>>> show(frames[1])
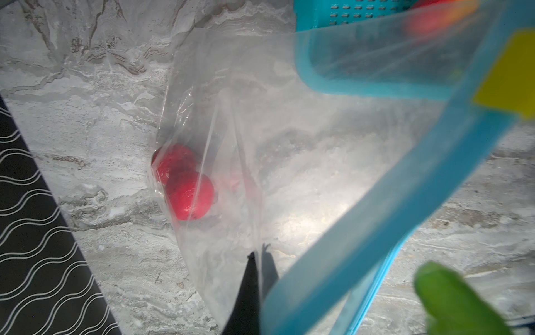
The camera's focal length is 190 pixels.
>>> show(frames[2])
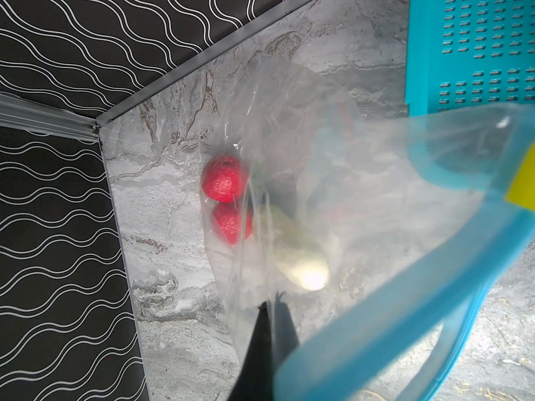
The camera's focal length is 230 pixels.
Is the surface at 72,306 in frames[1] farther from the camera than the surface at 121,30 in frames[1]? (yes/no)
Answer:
Yes
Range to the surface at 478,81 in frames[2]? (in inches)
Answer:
~9.1 in
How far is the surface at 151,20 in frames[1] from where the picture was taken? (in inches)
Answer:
~10.8 in
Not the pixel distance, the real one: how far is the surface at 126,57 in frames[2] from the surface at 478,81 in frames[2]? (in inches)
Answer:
~19.4 in
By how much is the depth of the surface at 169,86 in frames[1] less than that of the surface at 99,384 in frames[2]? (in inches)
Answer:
4.9 in
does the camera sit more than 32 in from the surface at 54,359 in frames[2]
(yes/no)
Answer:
No
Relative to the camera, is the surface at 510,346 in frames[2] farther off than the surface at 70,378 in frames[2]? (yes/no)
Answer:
No
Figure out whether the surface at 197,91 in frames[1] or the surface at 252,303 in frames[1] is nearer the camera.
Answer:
The surface at 252,303 in frames[1]
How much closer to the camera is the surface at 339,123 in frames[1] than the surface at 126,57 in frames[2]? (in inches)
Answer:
3.4 in
